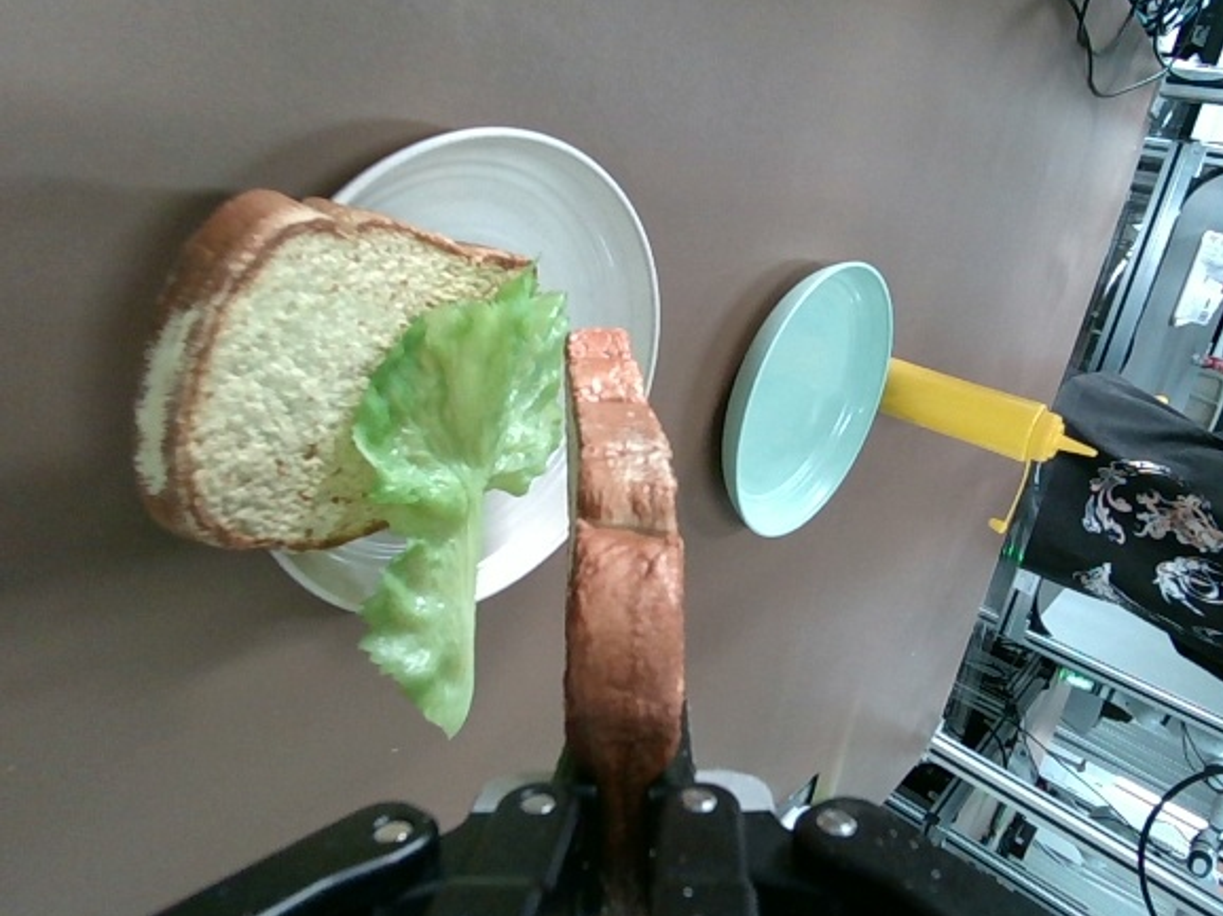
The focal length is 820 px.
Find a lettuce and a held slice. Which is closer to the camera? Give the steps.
Lettuce: pixel (458, 451), depth ≈ 28.0 cm
Held slice: pixel (625, 587), depth ≈ 12.7 cm
Compare the depths: 12.7 < 28.0
Closer: held slice
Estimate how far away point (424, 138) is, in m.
0.29
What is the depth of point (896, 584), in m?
0.97
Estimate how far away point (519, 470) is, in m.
0.32
